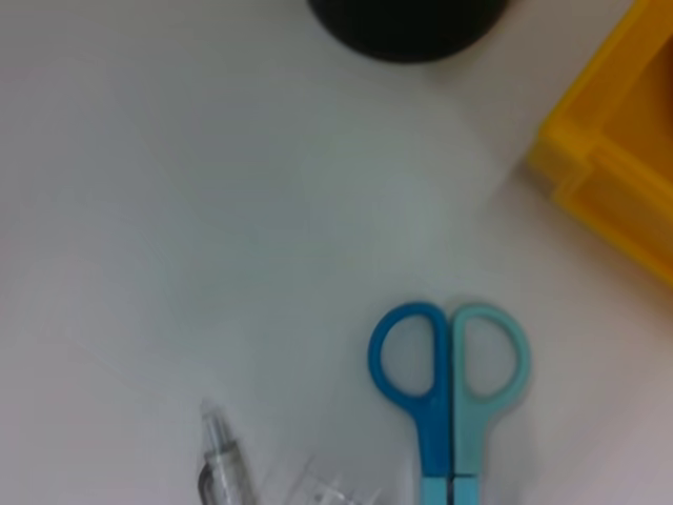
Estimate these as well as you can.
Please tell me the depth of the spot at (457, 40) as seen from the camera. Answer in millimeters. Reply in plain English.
That's 216 mm.

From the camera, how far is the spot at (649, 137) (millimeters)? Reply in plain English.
217 mm, roughly.

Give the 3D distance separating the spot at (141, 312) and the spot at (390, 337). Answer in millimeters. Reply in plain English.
About 84 mm.

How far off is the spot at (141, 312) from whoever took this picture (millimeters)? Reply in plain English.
About 215 mm from the camera.

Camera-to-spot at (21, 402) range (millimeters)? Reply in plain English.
The spot at (21, 402) sits about 212 mm away.

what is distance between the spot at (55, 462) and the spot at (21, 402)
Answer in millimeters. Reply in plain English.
They're about 23 mm apart.

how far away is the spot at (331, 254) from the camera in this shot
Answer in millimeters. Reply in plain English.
About 217 mm from the camera.

